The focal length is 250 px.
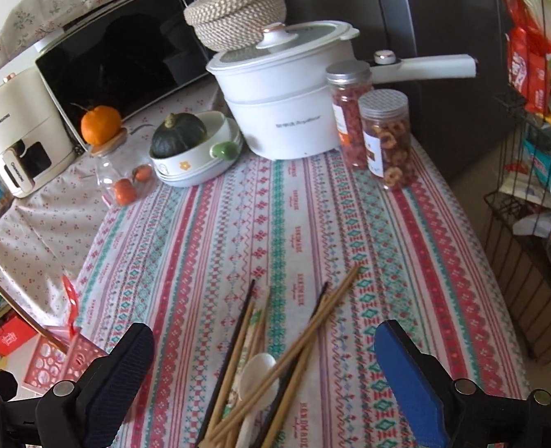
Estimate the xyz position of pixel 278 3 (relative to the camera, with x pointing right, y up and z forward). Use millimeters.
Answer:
(8, 373, 413)

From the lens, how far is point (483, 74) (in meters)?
0.612

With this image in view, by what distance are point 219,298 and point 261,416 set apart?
0.496ft

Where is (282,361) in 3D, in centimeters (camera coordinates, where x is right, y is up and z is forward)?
(0.7, -12.4, 25.4)

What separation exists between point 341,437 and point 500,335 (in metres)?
0.168

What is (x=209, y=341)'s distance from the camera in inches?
12.02

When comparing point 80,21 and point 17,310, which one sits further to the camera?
point 80,21

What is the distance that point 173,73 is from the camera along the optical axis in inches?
24.05

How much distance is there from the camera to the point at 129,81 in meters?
0.565

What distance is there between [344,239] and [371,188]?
96mm

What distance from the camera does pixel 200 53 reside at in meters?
0.614

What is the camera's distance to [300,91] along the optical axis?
15.33 inches

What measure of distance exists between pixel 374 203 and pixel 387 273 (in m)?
0.109

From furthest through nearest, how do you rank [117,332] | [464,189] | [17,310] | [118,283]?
[464,189] → [118,283] → [117,332] → [17,310]

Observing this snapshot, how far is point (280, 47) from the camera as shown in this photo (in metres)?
0.392

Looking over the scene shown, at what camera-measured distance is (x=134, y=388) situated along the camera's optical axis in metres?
0.085

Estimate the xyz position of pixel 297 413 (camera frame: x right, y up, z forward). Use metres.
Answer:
(0.020, -0.164, 0.226)

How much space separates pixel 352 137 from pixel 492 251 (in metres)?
0.351

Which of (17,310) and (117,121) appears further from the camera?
(117,121)

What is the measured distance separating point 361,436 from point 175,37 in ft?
2.491

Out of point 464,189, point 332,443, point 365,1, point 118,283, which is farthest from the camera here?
point 464,189

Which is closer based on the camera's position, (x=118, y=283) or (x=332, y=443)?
(x=332, y=443)

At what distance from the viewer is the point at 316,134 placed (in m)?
0.439
